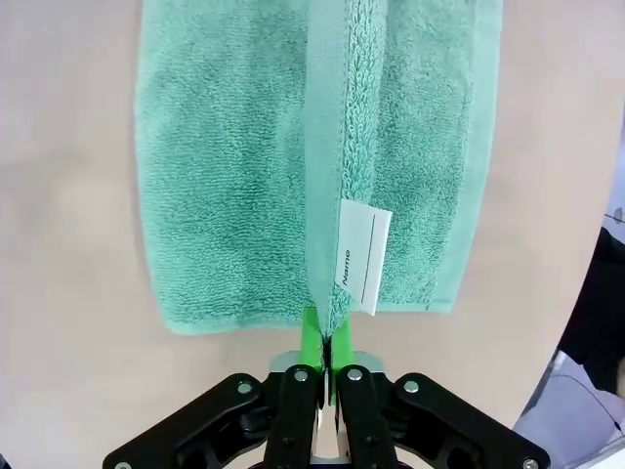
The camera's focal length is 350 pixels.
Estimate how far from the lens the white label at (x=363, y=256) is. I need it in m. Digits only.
0.118
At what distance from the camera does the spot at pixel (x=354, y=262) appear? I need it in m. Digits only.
0.122
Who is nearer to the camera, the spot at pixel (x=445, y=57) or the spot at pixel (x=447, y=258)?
spot at pixel (x=445, y=57)
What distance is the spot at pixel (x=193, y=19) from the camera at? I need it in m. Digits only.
0.145
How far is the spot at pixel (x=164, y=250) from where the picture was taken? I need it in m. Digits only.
0.180
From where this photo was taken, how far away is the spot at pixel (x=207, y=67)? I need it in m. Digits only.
0.154
